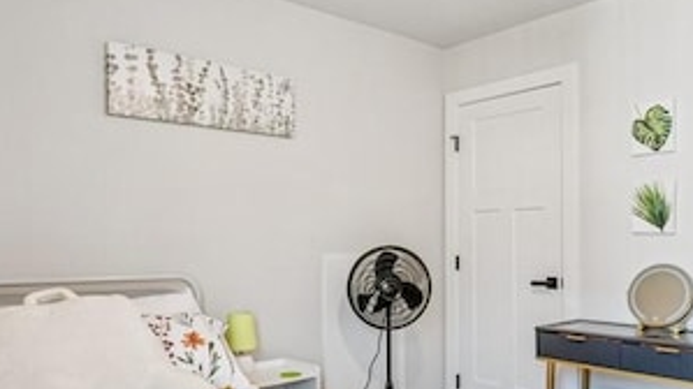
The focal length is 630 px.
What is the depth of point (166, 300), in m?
2.652
